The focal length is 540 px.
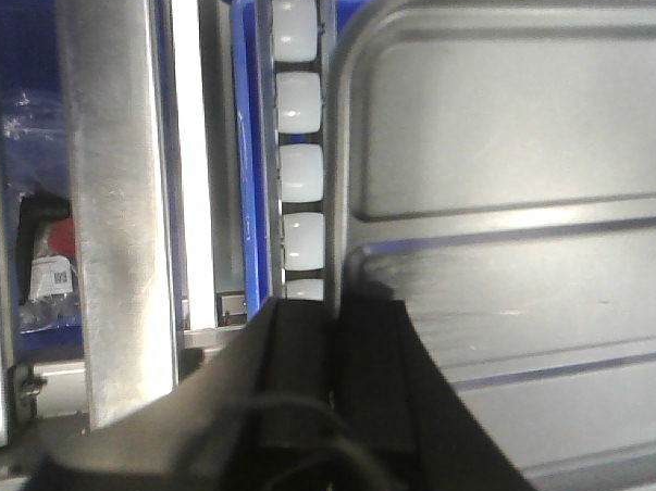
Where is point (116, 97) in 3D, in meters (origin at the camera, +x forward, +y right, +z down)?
(0.231, -0.091, -0.064)

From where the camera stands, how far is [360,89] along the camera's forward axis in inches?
4.31

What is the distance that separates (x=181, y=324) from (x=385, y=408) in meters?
0.188

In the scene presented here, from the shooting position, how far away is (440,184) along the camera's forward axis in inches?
4.74

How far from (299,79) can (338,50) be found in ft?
0.577

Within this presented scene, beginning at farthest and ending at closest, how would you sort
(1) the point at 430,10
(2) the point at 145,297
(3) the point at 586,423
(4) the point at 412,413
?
1. (2) the point at 145,297
2. (3) the point at 586,423
3. (1) the point at 430,10
4. (4) the point at 412,413

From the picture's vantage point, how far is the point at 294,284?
0.279 meters

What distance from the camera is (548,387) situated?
145 millimetres

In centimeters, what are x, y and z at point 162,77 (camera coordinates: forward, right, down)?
(24.0, -7.4, -7.6)

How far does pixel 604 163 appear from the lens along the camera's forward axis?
5.16 inches

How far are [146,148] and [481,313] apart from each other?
165mm

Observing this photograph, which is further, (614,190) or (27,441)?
(27,441)

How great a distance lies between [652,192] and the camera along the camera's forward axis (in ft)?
0.450

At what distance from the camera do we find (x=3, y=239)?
260mm

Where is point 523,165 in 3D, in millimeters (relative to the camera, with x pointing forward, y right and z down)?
(125, 45, -19)

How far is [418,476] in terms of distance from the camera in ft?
0.216

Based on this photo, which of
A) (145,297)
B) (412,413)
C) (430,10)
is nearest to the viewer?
(412,413)

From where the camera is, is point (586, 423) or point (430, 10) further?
point (586, 423)

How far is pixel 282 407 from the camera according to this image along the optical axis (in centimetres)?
7.7

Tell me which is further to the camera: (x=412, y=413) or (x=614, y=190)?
(x=614, y=190)

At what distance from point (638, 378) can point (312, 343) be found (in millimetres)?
104

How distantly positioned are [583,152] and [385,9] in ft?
0.198

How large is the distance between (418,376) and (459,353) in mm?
53
